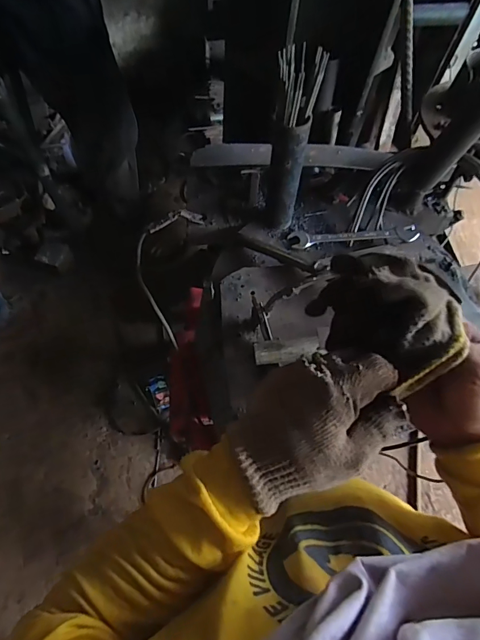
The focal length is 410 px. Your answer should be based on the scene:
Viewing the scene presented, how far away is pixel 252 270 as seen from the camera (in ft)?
2.199

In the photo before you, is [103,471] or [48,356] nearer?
[103,471]

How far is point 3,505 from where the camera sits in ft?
4.040

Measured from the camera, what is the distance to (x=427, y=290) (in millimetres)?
289

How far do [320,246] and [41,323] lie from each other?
45.43 inches

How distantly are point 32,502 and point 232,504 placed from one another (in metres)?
1.224

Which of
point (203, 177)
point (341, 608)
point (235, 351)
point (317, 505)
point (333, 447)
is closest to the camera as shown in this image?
point (341, 608)

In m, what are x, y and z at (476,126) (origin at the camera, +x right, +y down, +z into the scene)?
(0.357, -0.294, 0.632)

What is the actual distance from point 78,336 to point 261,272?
102.0 centimetres

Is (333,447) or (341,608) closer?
(341,608)

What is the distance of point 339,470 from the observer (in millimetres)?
290

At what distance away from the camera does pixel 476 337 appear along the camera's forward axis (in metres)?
0.324

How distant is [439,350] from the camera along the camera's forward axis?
0.303 m

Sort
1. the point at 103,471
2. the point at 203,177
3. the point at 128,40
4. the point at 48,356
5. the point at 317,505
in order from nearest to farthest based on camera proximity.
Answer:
the point at 317,505 < the point at 203,177 < the point at 103,471 < the point at 48,356 < the point at 128,40

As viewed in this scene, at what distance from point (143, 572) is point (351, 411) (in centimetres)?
19.0

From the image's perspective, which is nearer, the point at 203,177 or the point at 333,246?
the point at 333,246

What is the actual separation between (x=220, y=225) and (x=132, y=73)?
1539 mm

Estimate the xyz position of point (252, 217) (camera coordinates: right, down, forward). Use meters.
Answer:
(0.022, -0.190, 0.753)

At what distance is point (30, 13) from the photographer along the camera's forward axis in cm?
82.7

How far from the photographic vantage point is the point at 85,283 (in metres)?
1.494

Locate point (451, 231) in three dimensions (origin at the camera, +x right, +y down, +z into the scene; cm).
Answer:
(85.2, -36.2, 169.0)

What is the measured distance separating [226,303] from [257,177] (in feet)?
0.851

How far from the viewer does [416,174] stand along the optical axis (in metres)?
0.746
